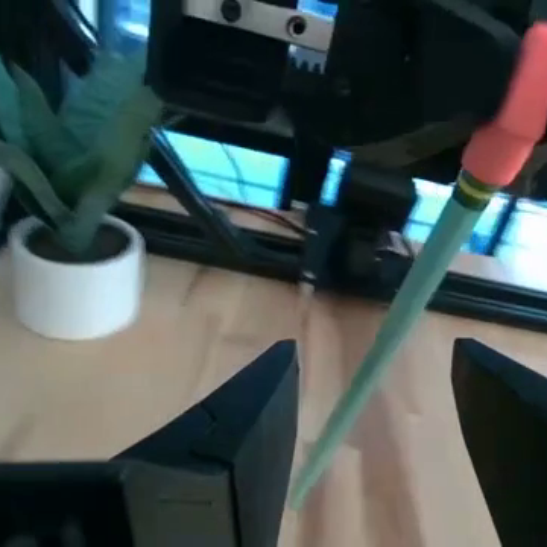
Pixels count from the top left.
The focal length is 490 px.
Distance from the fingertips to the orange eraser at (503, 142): 0.053 meters.
